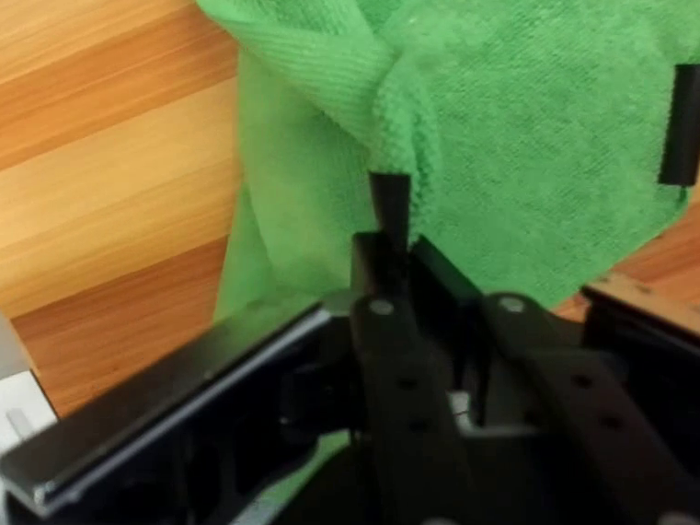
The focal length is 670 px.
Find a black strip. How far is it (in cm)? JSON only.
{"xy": [697, 76], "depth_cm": 24.2}
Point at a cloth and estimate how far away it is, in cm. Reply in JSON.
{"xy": [468, 12], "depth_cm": 24.0}
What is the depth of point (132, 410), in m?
0.097
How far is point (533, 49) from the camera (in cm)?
24.1
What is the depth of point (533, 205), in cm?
25.6
